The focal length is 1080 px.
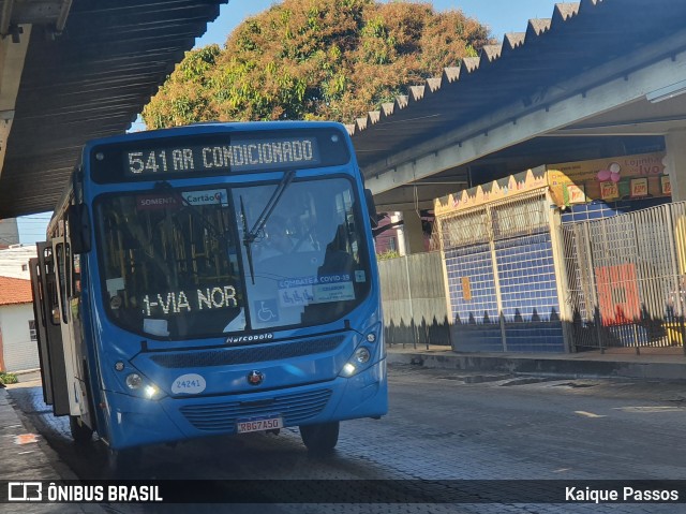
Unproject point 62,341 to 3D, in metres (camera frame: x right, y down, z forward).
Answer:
(-3.37, 1.02, 12.98)

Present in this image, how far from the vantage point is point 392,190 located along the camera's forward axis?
2894cm

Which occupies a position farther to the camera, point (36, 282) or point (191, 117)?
point (191, 117)

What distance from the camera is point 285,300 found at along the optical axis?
9023mm

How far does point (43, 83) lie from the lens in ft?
43.0

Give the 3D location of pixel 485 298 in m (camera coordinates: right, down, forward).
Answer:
(2.97, 0.87, 22.58)

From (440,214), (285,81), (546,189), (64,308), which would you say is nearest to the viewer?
(64,308)

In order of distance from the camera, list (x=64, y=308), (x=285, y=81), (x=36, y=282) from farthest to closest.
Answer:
(x=285, y=81), (x=36, y=282), (x=64, y=308)

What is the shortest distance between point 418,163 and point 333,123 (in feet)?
50.1

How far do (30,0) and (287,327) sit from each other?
11.7ft

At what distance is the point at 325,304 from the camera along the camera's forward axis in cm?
913

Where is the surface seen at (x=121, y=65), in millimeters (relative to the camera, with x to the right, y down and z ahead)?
(-2655, -2288, 12945)

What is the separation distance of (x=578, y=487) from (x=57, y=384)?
796 cm

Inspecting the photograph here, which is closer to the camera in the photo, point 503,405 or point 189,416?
point 189,416

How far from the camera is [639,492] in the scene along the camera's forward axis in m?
7.19

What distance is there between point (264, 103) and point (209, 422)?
32447 mm

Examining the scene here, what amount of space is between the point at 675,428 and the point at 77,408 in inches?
246

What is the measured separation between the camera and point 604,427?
10.5 m

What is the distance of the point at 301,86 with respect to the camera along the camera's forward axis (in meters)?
40.7

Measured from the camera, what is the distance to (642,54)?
15242mm

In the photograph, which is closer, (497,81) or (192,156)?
(192,156)

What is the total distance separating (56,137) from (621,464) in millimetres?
11324

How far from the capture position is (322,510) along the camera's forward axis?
7.30m
